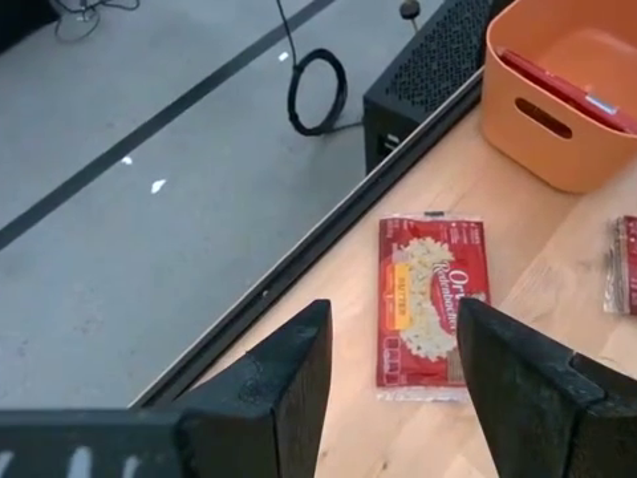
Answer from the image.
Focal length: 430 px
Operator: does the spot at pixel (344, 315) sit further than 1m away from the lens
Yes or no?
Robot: no
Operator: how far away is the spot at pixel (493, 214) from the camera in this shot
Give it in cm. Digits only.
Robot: 42.8
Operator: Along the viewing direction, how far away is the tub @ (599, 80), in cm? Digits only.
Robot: 48.1
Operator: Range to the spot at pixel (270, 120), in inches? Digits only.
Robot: 62.8
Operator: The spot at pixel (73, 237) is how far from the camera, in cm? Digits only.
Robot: 149.4
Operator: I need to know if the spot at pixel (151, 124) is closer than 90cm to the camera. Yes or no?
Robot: no
